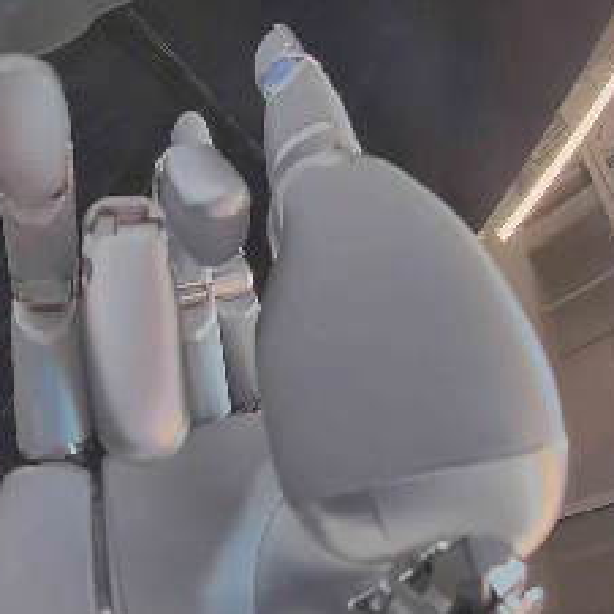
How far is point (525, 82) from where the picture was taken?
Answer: 83.6cm
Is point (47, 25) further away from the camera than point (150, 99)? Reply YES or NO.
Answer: NO
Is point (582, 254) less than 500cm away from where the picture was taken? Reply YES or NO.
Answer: YES
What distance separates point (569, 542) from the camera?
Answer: 142.8cm
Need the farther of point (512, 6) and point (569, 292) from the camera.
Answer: point (569, 292)
